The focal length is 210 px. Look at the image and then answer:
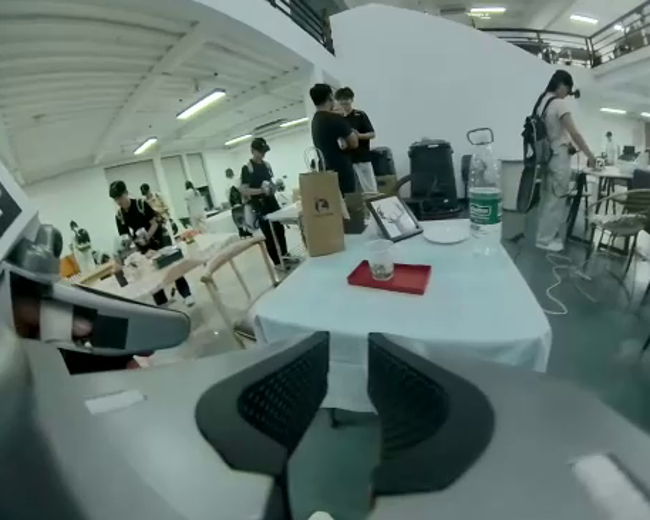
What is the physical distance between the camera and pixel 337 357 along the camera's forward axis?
427 millimetres

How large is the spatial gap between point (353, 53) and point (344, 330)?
399.9cm

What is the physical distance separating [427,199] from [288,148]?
11.868 feet

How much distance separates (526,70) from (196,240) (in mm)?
4762

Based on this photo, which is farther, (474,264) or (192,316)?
(192,316)

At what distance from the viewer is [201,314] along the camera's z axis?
218.4 centimetres

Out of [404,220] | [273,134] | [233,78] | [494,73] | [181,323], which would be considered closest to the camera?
[181,323]

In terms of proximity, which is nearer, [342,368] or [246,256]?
[342,368]

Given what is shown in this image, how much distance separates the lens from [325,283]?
57.5 centimetres

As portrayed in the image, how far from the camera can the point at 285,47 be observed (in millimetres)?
1695

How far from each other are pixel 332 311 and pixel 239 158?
5.839 m

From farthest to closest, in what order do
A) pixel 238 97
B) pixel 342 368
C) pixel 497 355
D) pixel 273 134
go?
pixel 273 134 → pixel 238 97 → pixel 342 368 → pixel 497 355

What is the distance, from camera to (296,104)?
3957mm

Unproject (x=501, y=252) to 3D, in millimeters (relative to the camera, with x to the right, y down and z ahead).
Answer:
(481, -9, 476)

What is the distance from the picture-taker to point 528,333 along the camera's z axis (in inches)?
10.11

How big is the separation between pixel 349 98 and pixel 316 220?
2130 millimetres

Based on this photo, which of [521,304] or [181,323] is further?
[521,304]

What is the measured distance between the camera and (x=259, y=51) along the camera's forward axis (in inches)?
77.64

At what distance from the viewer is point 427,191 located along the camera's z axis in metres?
2.284

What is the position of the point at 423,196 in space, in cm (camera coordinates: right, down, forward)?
(117.5, -75.0, 233.0)

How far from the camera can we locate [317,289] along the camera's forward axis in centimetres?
56.1

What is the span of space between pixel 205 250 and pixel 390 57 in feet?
11.651

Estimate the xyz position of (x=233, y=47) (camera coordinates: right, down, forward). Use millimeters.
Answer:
(-1178, -2425, 1750)
